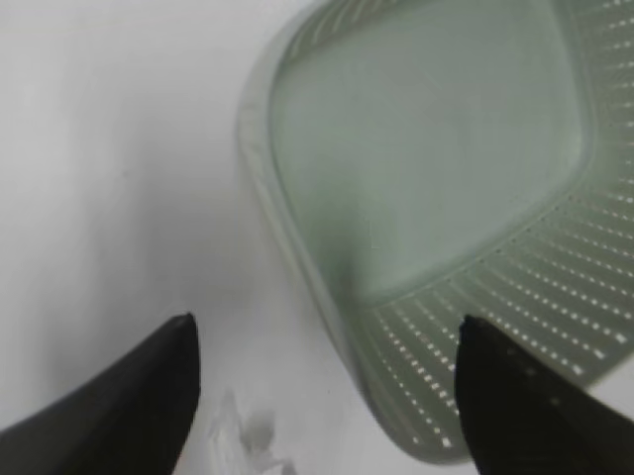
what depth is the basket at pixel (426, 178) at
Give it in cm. 24.3 centimetres.
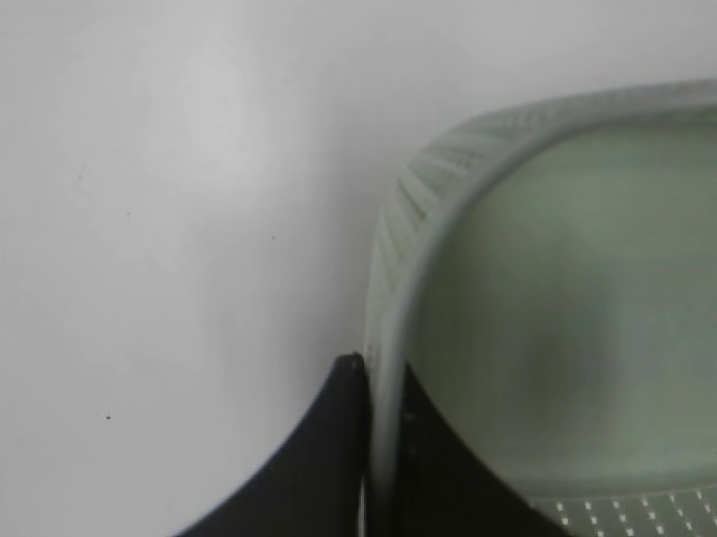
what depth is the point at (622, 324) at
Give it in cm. 19.8 centimetres.
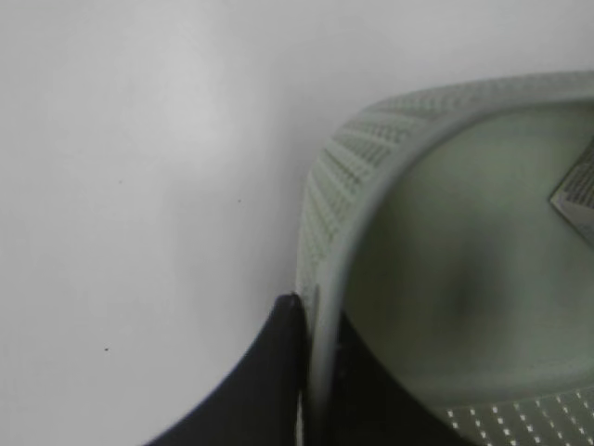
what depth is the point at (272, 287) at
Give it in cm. 23.4 centimetres.
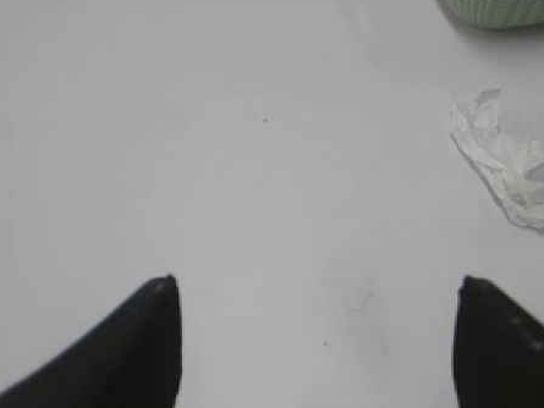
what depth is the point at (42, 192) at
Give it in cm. 36.0 centimetres.
